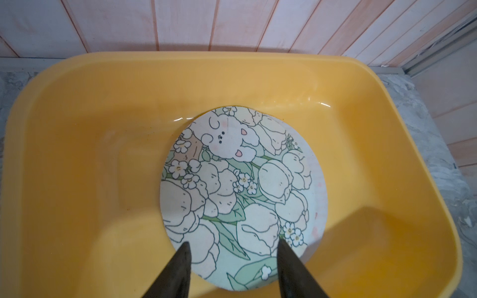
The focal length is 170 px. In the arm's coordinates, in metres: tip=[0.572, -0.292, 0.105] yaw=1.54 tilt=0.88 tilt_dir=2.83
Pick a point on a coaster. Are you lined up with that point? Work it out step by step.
Coaster: pixel (240, 185)
Where the gripper would land, going straight down: (210, 236)
Error right in the image ~ 0.030 m
Error up in the image ~ 0.046 m
Image right, in the arm's axes = (cos(yaw), sin(yaw)) = (cos(1.54), sin(1.54)) = (0.031, 1.000)
Image up, in the arm's axes = (-sin(yaw), cos(yaw)) = (-1.000, 0.031)
Move = error right * image right + error up * image up = 0.030 * (0.031, 1.000) + 0.046 * (-1.000, 0.031) = (-0.045, 0.031) m
New position = tip + move = (0.572, -0.292) + (-0.045, 0.031) = (0.527, -0.261) m
Length of the move = sqrt((-0.045)**2 + 0.031**2) = 0.055 m
Lined up (within 0.02 m)? 0.055 >= 0.02, so no
